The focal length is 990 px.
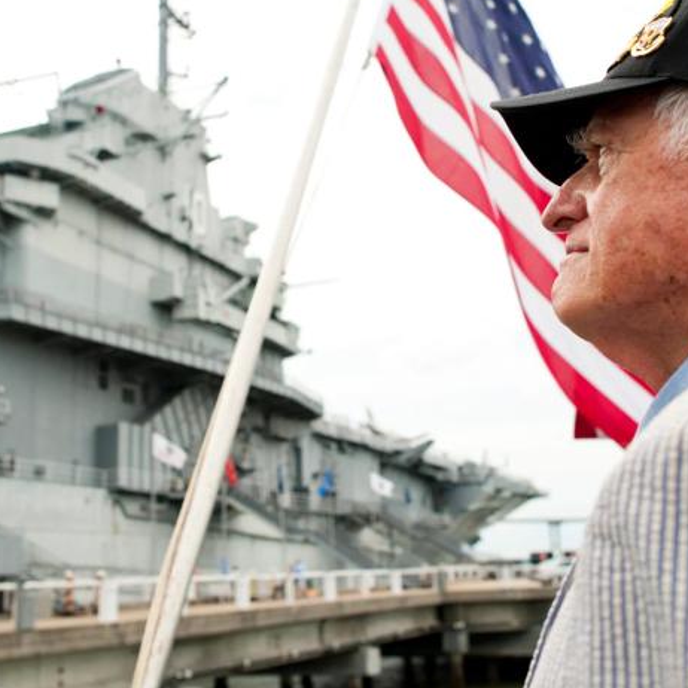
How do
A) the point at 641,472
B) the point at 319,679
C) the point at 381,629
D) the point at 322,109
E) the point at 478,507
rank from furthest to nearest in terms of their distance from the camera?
the point at 478,507 > the point at 319,679 > the point at 381,629 > the point at 322,109 > the point at 641,472

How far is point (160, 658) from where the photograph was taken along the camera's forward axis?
3.27 meters

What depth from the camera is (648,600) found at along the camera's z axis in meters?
0.76

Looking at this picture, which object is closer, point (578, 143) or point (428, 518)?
point (578, 143)

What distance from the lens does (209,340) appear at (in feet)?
104

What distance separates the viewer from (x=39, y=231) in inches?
990

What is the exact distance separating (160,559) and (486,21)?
2208 cm

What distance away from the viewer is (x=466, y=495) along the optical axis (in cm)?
5683

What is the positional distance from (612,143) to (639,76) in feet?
0.39

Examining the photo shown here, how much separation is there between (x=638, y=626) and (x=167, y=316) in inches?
1162

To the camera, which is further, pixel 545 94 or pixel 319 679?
pixel 319 679

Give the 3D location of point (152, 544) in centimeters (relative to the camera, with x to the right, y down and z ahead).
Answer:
(-490, 510, 2567)

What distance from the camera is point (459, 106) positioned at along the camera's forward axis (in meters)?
5.76

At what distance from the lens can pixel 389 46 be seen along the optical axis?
5.56 metres

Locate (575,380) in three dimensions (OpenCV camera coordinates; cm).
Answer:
(124, 19, 540)

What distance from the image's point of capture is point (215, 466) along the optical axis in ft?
11.5

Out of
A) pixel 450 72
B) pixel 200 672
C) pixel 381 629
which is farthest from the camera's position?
pixel 381 629

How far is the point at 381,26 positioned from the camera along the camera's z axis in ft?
18.0

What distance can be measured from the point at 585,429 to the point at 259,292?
2.82 m

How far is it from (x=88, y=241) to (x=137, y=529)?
25.6 ft

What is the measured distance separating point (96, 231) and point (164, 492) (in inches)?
290

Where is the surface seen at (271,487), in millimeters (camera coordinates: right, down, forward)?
(-2612, 5145, 36108)

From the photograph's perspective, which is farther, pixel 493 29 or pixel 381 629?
pixel 381 629
